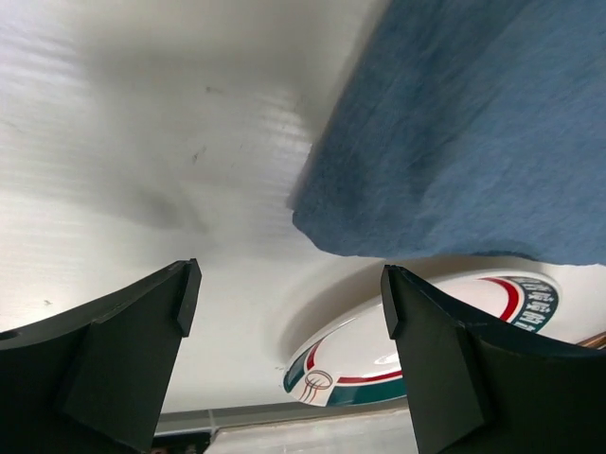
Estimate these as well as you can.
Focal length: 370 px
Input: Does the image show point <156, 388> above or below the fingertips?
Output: In the image, point <156, 388> is below the fingertips.
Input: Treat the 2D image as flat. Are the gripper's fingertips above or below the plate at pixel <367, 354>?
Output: The gripper's fingertips appear above the plate at pixel <367, 354> in the 2D image.
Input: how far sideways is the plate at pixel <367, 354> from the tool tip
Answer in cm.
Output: 5.9cm right, approximately.
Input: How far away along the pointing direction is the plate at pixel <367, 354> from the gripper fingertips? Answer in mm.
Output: Roughly 33mm ahead of the tips.
